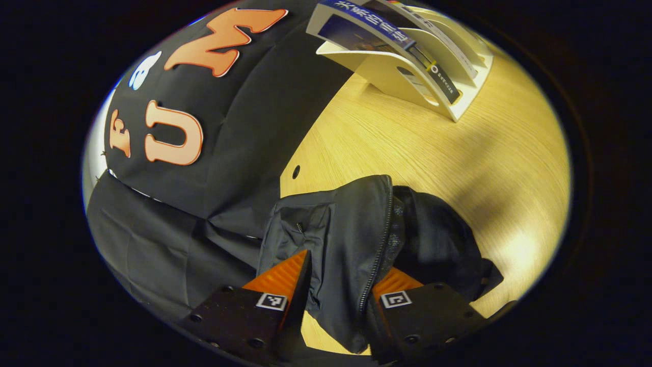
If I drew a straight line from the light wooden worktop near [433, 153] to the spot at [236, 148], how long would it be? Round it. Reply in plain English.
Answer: The straight-line distance between the light wooden worktop near [433, 153] and the spot at [236, 148] is 0.65 metres.
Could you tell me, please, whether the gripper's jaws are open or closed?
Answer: Open
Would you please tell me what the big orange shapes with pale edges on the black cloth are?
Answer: They are decorative capital letters.
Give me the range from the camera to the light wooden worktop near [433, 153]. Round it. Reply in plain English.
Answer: The distance from the camera to the light wooden worktop near [433, 153] is 0.19 metres.
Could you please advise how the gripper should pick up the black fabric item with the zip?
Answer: Pinch a fold gently and lift slowly.
